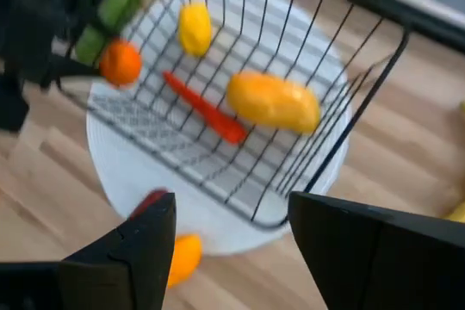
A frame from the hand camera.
Operator: what's the real distance the basket at pixel x=280, y=41 to the yellow mango-shaped fruit at pixel x=268, y=99
Robot: Approximately 9.3 centimetres.
Operator: Find the true width of the yellow mango-shaped fruit at pixel x=268, y=99.
Robot: Approximately 5.7 centimetres.
Operator: From the camera, how far is the basket?
Robot: Approximately 35.9 centimetres.
Operator: How long do you think the yellow mango-shaped fruit at pixel x=268, y=99 is?
Robot: Approximately 11.1 centimetres.
Operator: i need the depth for the yellow mango-shaped fruit at pixel x=268, y=99
Robot: Approximately 32.3 centimetres.
